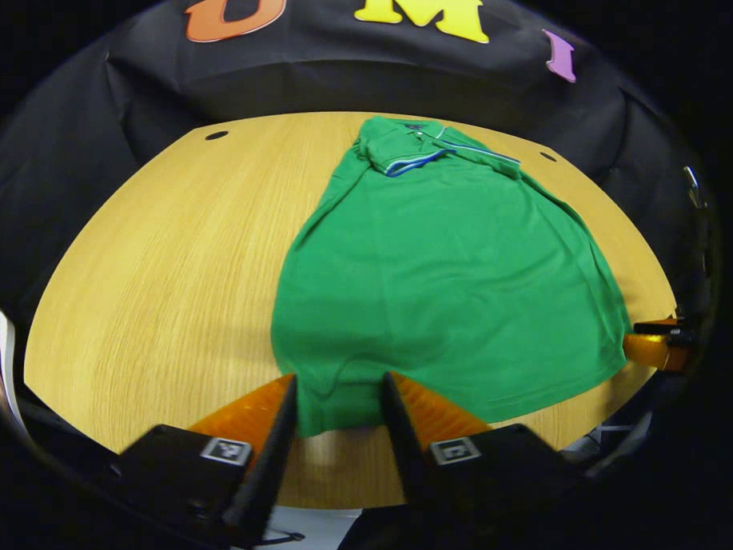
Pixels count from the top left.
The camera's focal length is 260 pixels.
How far off is pixel (322, 433) from whoever took this picture? Measure in inches. No need to be exact.
=> 5 in
Estimate the camera's range to pixel (283, 282). Measure in inches. No need to be exact.
=> 7 in
Does the gap between the lens and pixel (370, 169) exceed 30 in? (Y/N)
=> N
How far away from the viewer does pixel (505, 302) sit? Measure in inches. No need to be exact.
=> 7 in
Along the viewing direction, how far away is pixel (346, 366)? Measure in inches. No need to be exact.
=> 5 in
